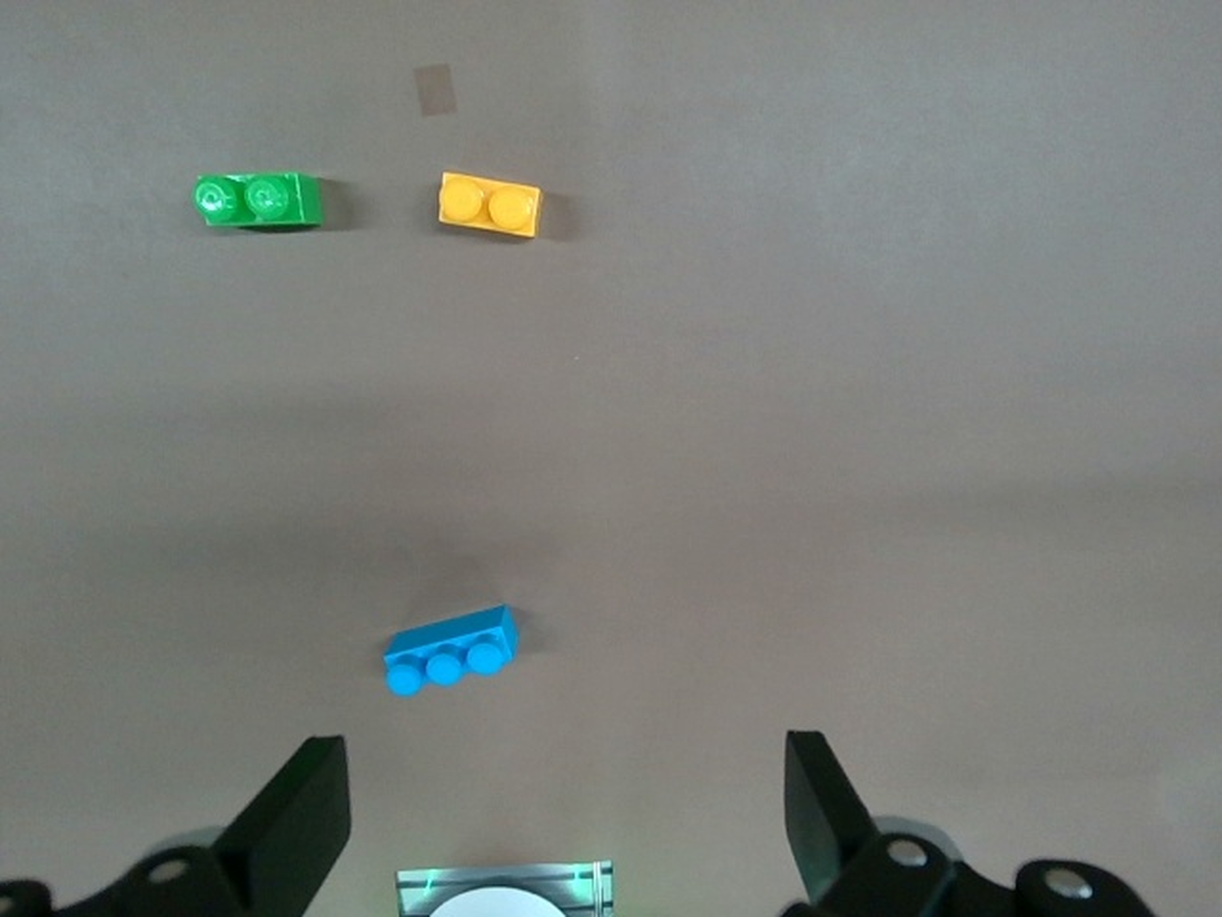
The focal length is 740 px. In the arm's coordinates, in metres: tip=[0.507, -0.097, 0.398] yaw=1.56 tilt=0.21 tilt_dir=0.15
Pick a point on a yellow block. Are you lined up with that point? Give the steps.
Yellow block: pixel (472, 201)
Spot straight below the gripper: (584, 393)
Gap right in the image ~ -0.067 m
Gap up in the image ~ 0.134 m
Image right, in the arm's axes = (cos(yaw), sin(yaw)) = (cos(1.56), sin(1.56)) = (0.011, 1.000)
Image up, in the arm's axes = (-sin(yaw), cos(yaw)) = (-1.000, 0.011)
Move = gap right * image right + gap up * image up = -0.067 * (0.011, 1.000) + 0.134 * (-1.000, 0.011) = (-0.135, -0.066) m
New position = tip + move = (0.507, -0.097) + (-0.135, -0.066) = (0.372, -0.163) m
Length of the move = sqrt((-0.135)**2 + (-0.066)**2) = 0.150 m
Lined up (within 0.02 m)? 0.150 >= 0.02, so no
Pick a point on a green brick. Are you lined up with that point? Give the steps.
Green brick: pixel (260, 199)
Spot straight below the gripper: (584, 393)
Gap right in the image ~ -0.197 m
Gap up in the image ~ 0.137 m
Image right, in the arm's axes = (cos(yaw), sin(yaw)) = (cos(1.56), sin(1.56)) = (0.011, 1.000)
Image up, in the arm's axes = (-sin(yaw), cos(yaw)) = (-1.000, 0.011)
Move = gap right * image right + gap up * image up = -0.197 * (0.011, 1.000) + 0.137 * (-1.000, 0.011) = (-0.139, -0.195) m
New position = tip + move = (0.507, -0.097) + (-0.139, -0.195) = (0.368, -0.292) m
Length of the move = sqrt((-0.139)**2 + (-0.195)**2) = 0.239 m
Lined up (within 0.02 m)? 0.239 >= 0.02, so no
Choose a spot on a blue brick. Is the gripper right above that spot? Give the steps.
Blue brick: pixel (443, 650)
Spot straight below the gripper: (584, 393)
Gap right in the image ~ -0.111 m
Gap up in the image ~ -0.184 m
Image right, in the arm's axes = (cos(yaw), sin(yaw)) = (cos(1.56), sin(1.56)) = (0.011, 1.000)
Image up, in the arm's axes = (-sin(yaw), cos(yaw)) = (-1.000, 0.011)
Move = gap right * image right + gap up * image up = -0.111 * (0.011, 1.000) + (-0.184) * (-1.000, 0.011) = (0.183, -0.113) m
New position = tip + move = (0.507, -0.097) + (0.183, -0.113) = (0.690, -0.210) m
Length of the move = sqrt(0.183**2 + (-0.113)**2) = 0.215 m
Lined up (within 0.02 m)? 0.215 >= 0.02, so no
